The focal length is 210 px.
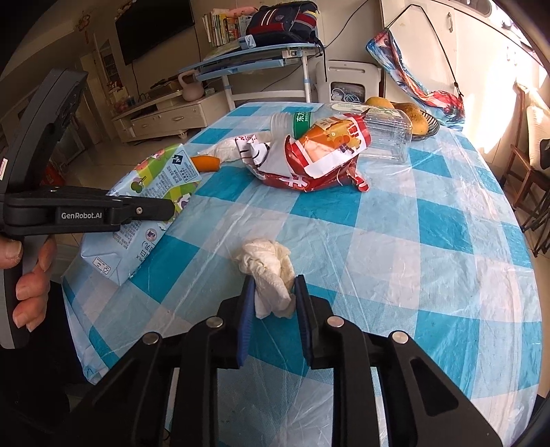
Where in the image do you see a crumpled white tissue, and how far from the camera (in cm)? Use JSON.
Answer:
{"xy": [266, 260], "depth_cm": 12.8}

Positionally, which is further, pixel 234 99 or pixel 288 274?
pixel 234 99

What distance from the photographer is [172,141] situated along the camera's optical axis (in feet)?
5.193

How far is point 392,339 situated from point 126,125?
2.706 meters

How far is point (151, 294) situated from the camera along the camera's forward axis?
136 millimetres

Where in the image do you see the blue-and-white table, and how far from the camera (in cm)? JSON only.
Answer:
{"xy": [429, 240], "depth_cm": 13.4}

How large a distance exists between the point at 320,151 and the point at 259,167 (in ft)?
0.181

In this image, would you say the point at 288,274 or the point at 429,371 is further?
the point at 288,274

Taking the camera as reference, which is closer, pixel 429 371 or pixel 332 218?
pixel 429 371

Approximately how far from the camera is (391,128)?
176mm

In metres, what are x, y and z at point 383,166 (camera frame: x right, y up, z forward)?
(0.120, 0.071, 0.205)

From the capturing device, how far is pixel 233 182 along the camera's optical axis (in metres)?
0.217

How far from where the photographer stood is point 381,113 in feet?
0.585

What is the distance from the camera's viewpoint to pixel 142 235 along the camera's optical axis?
148 millimetres

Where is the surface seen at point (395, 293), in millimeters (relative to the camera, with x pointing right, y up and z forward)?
(76, -40, 114)

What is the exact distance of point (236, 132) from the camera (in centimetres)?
31.4

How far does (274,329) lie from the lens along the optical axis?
11.3 centimetres

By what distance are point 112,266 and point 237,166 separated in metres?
0.173
